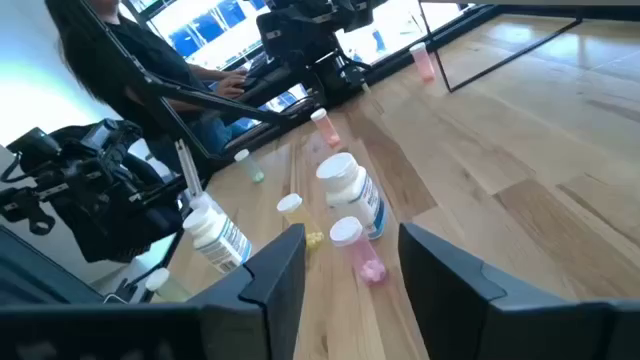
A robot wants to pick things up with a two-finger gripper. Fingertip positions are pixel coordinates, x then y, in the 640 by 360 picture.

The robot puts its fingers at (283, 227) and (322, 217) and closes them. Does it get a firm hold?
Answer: Yes

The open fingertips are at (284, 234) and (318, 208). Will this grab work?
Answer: Yes

